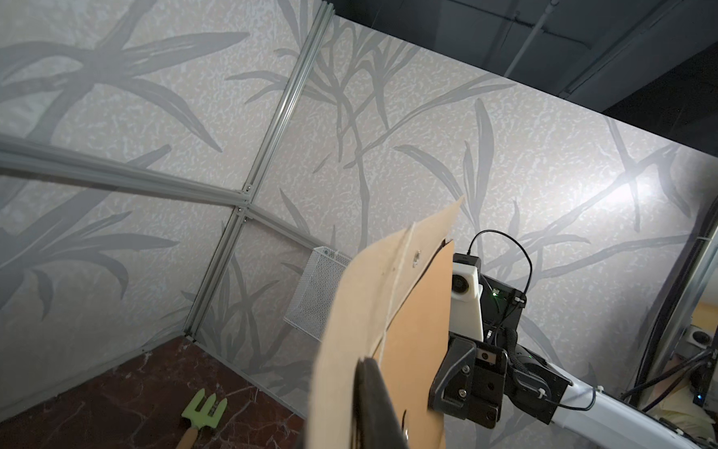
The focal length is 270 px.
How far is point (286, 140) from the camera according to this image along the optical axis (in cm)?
78.7

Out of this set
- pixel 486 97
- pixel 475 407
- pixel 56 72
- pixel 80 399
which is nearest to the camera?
pixel 475 407

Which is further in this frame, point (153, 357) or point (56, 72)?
point (153, 357)

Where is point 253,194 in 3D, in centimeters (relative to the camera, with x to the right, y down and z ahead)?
(-31.1, -8.4, 79.0)

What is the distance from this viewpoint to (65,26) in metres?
0.312

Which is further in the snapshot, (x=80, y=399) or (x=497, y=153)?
(x=497, y=153)

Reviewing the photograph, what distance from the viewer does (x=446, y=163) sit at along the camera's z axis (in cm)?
72.1

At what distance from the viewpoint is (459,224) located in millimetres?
713

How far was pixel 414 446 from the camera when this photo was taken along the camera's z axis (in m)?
0.216

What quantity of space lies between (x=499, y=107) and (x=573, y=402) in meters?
0.612

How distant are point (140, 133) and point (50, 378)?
0.440 m

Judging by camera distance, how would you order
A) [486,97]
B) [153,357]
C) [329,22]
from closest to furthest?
[153,357]
[486,97]
[329,22]

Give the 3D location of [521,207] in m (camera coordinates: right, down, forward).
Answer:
(0.406, -0.042, 0.692)

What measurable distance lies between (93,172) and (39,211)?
3.51 inches

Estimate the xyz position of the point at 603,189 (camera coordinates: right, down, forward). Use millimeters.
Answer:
(583, -80, 665)

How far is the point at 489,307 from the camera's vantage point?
13.97 inches

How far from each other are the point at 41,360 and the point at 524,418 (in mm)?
993

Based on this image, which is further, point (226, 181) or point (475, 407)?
point (226, 181)

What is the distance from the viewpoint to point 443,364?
255 mm

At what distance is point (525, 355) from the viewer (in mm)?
374

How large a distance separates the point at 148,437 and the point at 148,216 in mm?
373

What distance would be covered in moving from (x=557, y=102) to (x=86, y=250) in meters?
1.036

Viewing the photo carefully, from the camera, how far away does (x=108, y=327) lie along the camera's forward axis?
0.548 metres
